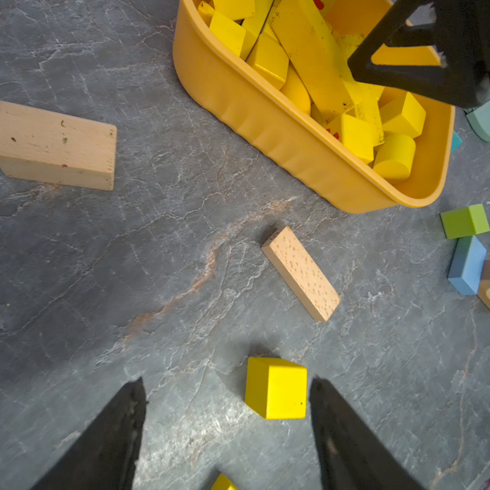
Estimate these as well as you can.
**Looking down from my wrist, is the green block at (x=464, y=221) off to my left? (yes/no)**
No

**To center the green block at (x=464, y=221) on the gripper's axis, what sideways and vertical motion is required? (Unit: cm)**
Right: 26.7cm, down: 3.1cm

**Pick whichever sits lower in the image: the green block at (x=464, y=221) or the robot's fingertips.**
The robot's fingertips

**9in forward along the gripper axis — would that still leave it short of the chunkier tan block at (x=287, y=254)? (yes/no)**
No

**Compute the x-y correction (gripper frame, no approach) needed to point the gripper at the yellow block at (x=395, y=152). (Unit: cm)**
Right: 15.2cm, up: 4.5cm

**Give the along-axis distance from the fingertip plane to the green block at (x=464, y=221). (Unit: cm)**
Approx. 21.6cm

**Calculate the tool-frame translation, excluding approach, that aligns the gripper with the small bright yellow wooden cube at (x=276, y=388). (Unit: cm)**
Right: 3.5cm, down: 6.9cm

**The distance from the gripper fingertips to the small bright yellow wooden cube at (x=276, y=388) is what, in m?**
Approx. 0.095m

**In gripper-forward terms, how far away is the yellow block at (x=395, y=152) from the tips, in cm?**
Approx. 18.4cm

